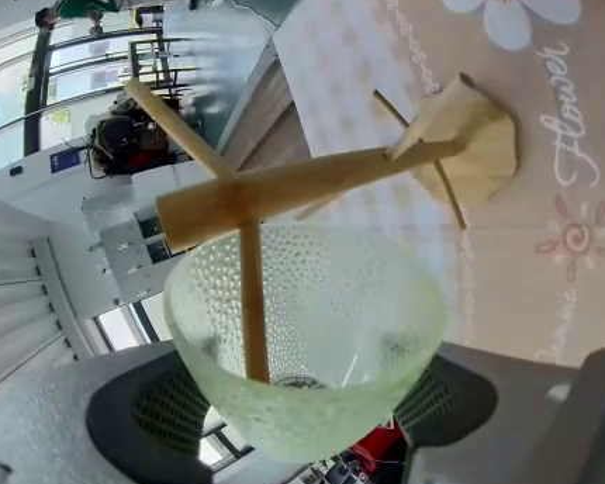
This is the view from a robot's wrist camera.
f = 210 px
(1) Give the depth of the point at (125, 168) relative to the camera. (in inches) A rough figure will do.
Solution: 90 in, roughly.
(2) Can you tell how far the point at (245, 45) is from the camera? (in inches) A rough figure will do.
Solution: Estimated at 51 in.
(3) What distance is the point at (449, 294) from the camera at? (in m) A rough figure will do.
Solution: Close to 0.32 m.
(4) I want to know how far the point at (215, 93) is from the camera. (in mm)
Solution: 1919 mm.
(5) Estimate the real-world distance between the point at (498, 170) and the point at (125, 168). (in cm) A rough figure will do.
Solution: Roughly 345 cm in a straight line.
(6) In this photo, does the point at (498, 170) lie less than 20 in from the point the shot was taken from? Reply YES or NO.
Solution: YES
